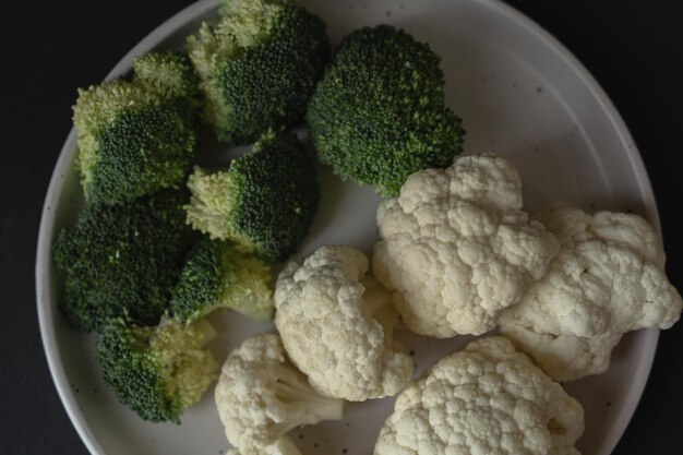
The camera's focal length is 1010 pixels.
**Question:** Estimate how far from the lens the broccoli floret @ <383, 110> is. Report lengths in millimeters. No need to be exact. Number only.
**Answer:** 364

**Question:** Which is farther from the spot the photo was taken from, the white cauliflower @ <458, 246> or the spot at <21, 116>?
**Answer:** spot at <21, 116>

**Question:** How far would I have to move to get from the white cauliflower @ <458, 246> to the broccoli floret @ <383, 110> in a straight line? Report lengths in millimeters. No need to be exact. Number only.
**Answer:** 56

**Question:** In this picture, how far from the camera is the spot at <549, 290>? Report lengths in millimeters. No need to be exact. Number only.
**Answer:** 370

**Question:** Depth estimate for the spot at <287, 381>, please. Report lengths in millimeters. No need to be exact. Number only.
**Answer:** 378

